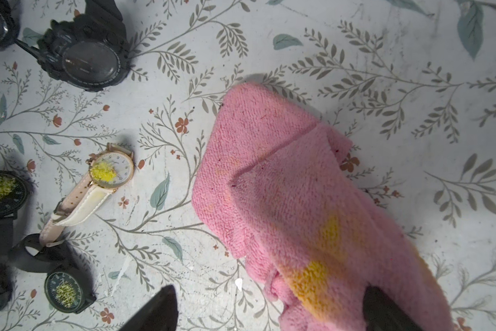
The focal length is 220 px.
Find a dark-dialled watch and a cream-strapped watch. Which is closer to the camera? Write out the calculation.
Dark-dialled watch: pixel (81, 53), depth ~ 16.9 cm
Cream-strapped watch: pixel (112, 167), depth ~ 19.0 cm
Depths: 16.9 < 19.0
Answer: dark-dialled watch
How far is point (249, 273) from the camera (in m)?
0.164
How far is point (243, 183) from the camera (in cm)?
15.7
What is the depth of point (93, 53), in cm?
17.4
